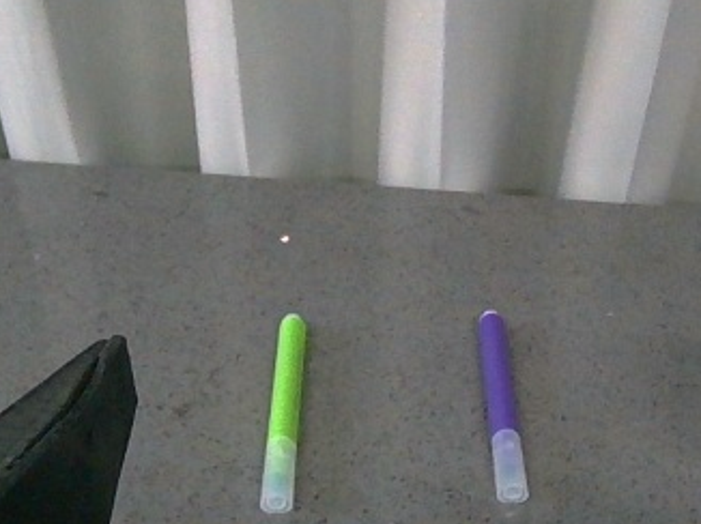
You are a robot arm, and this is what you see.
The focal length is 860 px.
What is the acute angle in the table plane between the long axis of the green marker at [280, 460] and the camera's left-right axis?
89 degrees
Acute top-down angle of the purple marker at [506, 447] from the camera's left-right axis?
87 degrees
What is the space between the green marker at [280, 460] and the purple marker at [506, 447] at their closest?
9.9 centimetres
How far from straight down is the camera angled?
54 degrees
